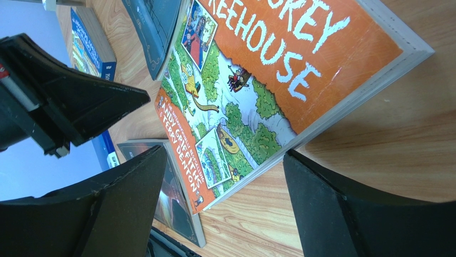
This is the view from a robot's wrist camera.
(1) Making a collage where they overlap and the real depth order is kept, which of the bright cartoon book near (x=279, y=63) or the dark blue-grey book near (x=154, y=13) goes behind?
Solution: The dark blue-grey book.
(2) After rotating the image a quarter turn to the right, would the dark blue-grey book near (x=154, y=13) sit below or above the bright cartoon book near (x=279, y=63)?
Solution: Above.
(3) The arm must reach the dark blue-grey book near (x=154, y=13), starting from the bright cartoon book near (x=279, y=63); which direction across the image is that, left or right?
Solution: Left.
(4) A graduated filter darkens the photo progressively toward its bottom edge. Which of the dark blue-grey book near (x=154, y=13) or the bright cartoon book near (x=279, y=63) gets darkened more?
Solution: The bright cartoon book.
